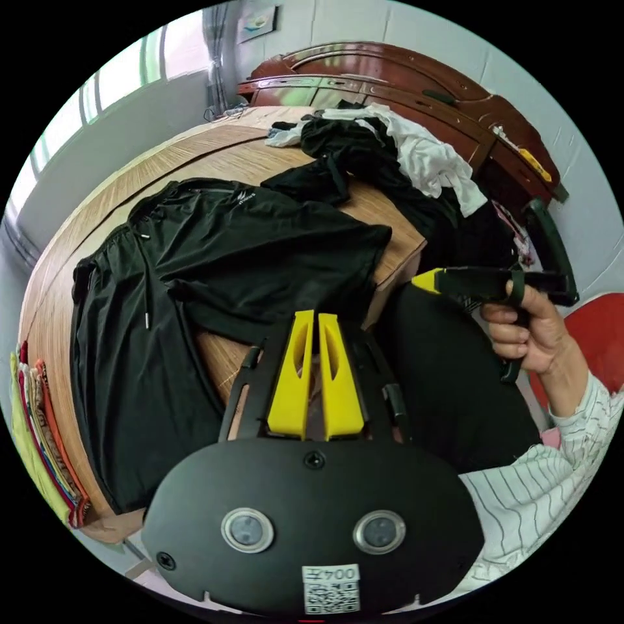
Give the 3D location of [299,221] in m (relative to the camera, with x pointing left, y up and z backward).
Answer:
(0.044, 0.286, -0.492)

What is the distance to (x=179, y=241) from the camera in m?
0.461

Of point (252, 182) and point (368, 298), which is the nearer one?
point (368, 298)

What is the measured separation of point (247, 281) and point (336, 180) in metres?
0.515

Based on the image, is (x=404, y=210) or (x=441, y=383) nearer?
(x=441, y=383)

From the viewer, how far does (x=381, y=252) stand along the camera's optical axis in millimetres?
467

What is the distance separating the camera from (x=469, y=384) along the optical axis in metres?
0.276

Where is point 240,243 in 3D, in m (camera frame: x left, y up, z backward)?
(0.203, 0.209, -0.459)

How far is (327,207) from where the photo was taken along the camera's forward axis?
0.498 m

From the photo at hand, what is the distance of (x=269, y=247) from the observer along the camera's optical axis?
0.438 m

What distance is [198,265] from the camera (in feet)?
1.337

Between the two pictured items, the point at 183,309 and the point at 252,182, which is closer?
the point at 183,309

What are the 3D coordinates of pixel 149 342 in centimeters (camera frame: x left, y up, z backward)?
(39.2, -5.4, -32.9)

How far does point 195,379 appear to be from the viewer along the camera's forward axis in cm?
30.6

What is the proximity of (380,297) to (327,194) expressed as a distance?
0.407 m

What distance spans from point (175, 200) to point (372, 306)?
0.849 metres

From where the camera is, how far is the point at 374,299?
1.461 ft

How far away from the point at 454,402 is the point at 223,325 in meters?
0.509

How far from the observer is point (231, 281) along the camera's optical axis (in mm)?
413

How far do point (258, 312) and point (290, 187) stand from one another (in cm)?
43.1

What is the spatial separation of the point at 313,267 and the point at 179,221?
523 millimetres
